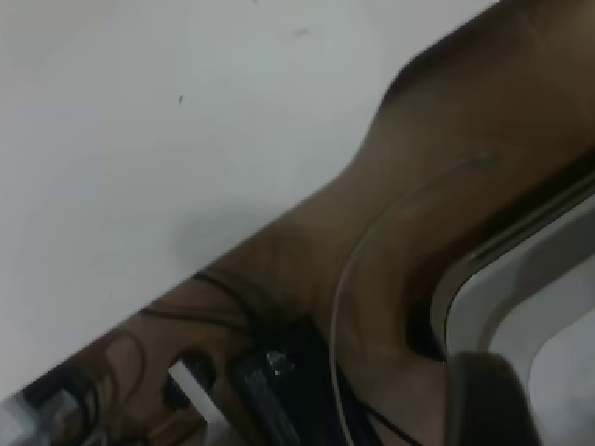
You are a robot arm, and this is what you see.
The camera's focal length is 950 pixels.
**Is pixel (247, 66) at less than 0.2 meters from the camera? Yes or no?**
no

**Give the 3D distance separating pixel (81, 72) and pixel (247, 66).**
0.072 meters or so.

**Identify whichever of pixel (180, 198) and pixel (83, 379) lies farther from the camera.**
That would be pixel (83, 379).

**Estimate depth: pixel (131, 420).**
0.955 meters.

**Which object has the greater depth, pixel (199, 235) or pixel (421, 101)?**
Pixel (421, 101), I'd say.

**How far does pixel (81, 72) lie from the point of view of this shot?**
Looks like 0.411 meters.

